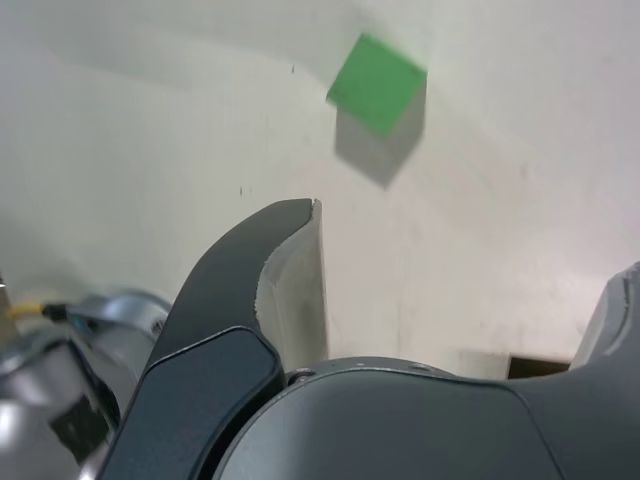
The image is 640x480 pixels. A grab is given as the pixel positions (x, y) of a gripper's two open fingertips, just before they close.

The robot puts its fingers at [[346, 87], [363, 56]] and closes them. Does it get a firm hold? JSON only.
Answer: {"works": false, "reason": "too_narrow"}

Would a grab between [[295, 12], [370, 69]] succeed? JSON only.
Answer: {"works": false, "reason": "finger_hits_object"}

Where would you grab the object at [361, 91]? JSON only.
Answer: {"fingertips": [[335, 59], [423, 115]]}

